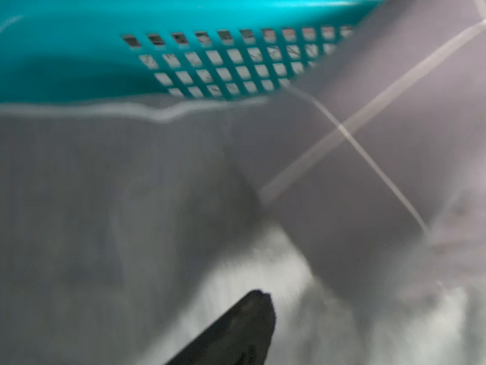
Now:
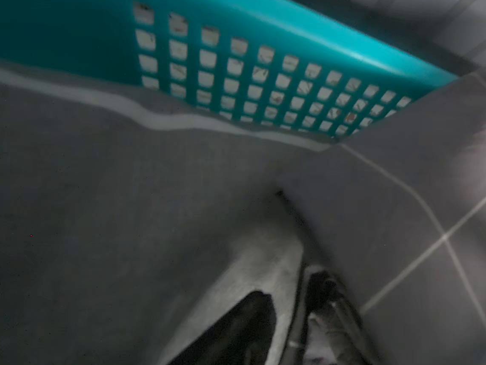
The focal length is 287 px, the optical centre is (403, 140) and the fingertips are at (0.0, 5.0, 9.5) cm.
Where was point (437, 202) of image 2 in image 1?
[333, 102]
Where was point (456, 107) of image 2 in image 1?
[388, 12]
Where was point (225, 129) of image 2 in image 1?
[213, 106]
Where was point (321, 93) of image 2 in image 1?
[308, 50]
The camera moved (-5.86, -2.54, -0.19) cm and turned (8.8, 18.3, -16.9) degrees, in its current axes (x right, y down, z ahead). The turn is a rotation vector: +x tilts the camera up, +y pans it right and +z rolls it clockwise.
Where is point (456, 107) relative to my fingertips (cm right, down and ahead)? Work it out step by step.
Match in image 1: (388, 12)
Lens distortion: small
Without the rotation = (388, 12) rotated by (-8.8, -18.3, 16.9) degrees = (329, 45)
Parallax in x = 329 - 456 = -127 px
Pixels from centre = 329 - 403 = -74 px
Depth = (focal length × move right - pixels from centre × move ahead) / parallax = (287 × (-5.86) - (-74) × (-0.19)) / (-127) = (-1681.82 - 14.06) / (-127) = -1695.88 / (-127) = 13.4 cm
Right of the camera = (x - centre x) × depth / focal length = (456 - 403) × 13.4 / 287 = 2.5 cm
Down from the camera = (y - centre y) × depth / focal length = (107 - 140) × 13.4 / 287 = -1.5 cm
Offset = (right, down, depth) - fingertips = (2.5, -1.5, 13.4) - (0.0, 5.0, 9.5) = (2.5, -6.5, 3.9) cm
Is that point where the fingertips would close? no
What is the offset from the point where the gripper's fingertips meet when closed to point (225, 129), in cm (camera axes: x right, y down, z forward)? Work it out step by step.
Match in image 1: (213, 106)
Lens distortion: small
Without the rotation = (213, 106) rotated by (-8.8, -18.3, 16.9) degrees = (68, 60)
Parallax in x = 68 - 225 = -157 px
Pixels from centre = 68 - 403 = -335 px
Depth = (focal length × move right - pixels from centre × move ahead) / parallax = (287 × (-5.86) - (-335) × (-0.19)) / (-157) = (-1681.82 - 63.65) / (-157) = -1745.47 / (-157) = 11.1 cm
Right of the camera = (x - centre x) × depth / focal length = (225 - 403) × 11.1 / 287 = -6.9 cm
Down from the camera = (y - centre y) × depth / focal length = (129 - 140) × 11.1 / 287 = -0.4 cm
Offset = (right, down, depth) - fingertips = (-6.9, -0.4, 11.1) - (0.0, 5.0, 9.5) = (-6.9, -5.4, 1.6) cm
Is that point where the fingertips would close? no
